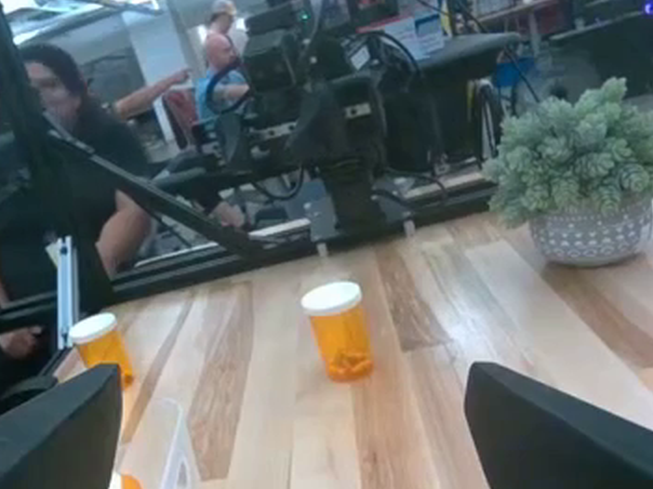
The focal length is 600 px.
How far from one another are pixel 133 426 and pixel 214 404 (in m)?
0.07

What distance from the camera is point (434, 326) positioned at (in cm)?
51.7

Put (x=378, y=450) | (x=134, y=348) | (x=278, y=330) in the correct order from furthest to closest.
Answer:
1. (x=134, y=348)
2. (x=278, y=330)
3. (x=378, y=450)

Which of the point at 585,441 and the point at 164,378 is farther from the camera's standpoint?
the point at 164,378

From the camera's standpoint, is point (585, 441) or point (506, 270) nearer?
point (585, 441)

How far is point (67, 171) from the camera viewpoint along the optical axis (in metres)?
0.72

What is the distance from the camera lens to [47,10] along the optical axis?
4.16 meters

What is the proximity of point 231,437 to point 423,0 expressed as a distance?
1.31 meters

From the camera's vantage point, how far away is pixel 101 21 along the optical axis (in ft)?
13.90

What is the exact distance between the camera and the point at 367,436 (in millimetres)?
397

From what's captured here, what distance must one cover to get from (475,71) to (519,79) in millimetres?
3303

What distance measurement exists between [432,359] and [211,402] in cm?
17.8

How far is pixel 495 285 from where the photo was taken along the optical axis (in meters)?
0.56

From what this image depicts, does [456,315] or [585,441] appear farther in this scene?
[456,315]

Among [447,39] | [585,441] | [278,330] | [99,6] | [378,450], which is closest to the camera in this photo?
[585,441]

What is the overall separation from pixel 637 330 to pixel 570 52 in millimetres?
4374

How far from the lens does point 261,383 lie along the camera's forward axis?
0.49 m

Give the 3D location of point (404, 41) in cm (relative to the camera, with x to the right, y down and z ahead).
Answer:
(16.3, -44.0, 138.5)

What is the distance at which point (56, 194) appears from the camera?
0.73m

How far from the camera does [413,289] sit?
0.59 m

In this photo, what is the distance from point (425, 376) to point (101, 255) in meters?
0.52

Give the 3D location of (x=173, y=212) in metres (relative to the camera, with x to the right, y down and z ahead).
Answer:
(-0.194, -0.040, 0.749)

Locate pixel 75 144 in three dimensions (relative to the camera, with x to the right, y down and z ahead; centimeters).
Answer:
(-31.3, -12.6, 72.4)
